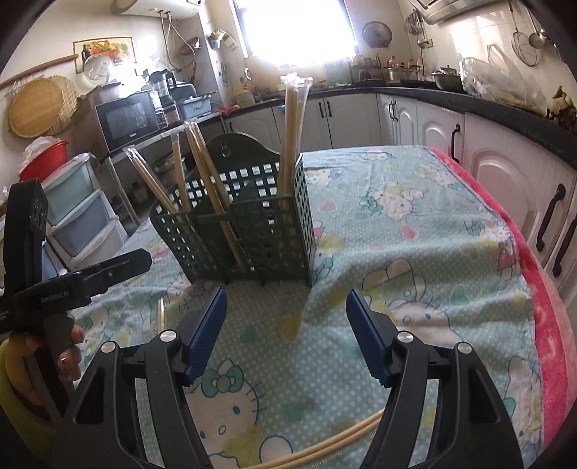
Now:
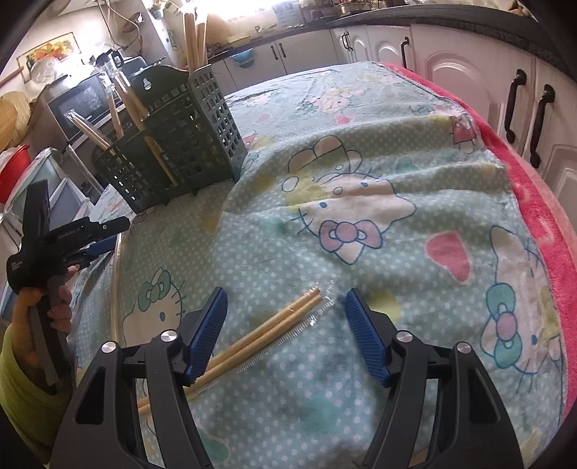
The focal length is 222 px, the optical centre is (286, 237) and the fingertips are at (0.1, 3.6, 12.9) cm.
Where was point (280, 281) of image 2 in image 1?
[358, 398]
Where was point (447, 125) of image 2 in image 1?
[496, 253]
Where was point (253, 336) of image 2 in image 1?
[334, 440]
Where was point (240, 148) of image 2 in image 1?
[313, 245]
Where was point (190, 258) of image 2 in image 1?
[266, 361]
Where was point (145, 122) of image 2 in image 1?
[229, 206]
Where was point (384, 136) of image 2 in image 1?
[446, 264]
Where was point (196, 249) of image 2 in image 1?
[274, 354]
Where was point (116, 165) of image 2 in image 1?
[180, 231]
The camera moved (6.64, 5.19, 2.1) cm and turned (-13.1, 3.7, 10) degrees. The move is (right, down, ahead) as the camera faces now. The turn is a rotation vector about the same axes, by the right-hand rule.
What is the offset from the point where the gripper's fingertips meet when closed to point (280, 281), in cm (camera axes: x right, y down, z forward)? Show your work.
In image 1: (358, 398)
Lens distortion: too large to triangulate
Depth ≈ 13.5 cm
Right of the camera = (x − centre x) × depth ÷ focal length = (280 − 286) × 13.5 ÷ 222 = -0.4 cm
Down from the camera = (y − centre y) × depth ÷ focal length = (281 − 237) × 13.5 ÷ 222 = 2.7 cm
Offset = (right, down, depth) − fingertips = (-0.4, 2.7, 13.5) − (0.1, 3.6, 12.9) = (-0.5, -0.9, 0.6) cm
Between the fingers? maybe
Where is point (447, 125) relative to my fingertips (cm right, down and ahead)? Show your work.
In image 1: (496, 253)
Lens distortion: too large to triangulate
Depth ≈ 16.7 cm
Right of the camera ≈ 17.1 cm
Down from the camera ≈ -11.9 cm
Offset = (right, down, depth) − fingertips = (17.1, -11.9, 16.7) − (0.1, 3.6, 12.9) = (17.0, -15.5, 3.8) cm
Between the fingers? no
